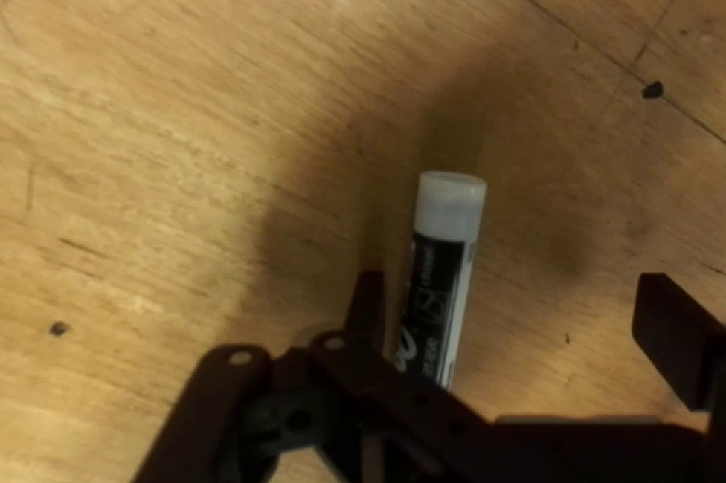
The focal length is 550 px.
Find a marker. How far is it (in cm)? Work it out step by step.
Pixel: (439, 278)
Endpoints: (410, 273), (468, 283)
Size in pixels = √((468 − 410)² + (283 − 273)²) = 59 px
Physical size ≈ 1.6 cm
Distance = focal length × physical size / size in pixels = 550 × 1.6 / 59 = 14.9 cm
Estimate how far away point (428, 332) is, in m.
0.144
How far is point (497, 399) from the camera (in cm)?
17.6
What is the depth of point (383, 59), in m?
0.141
